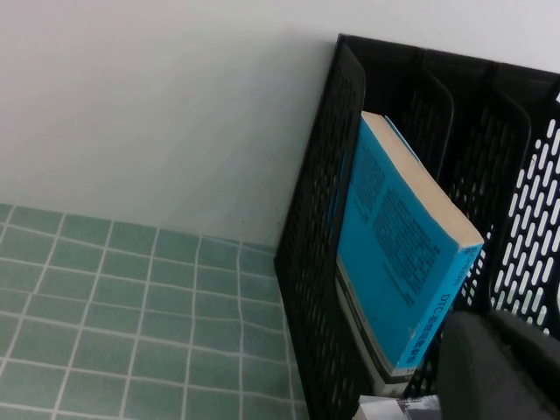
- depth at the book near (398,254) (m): 0.35
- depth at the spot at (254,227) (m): 0.63
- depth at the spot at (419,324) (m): 0.33
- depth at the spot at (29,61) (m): 0.49
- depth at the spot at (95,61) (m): 0.50
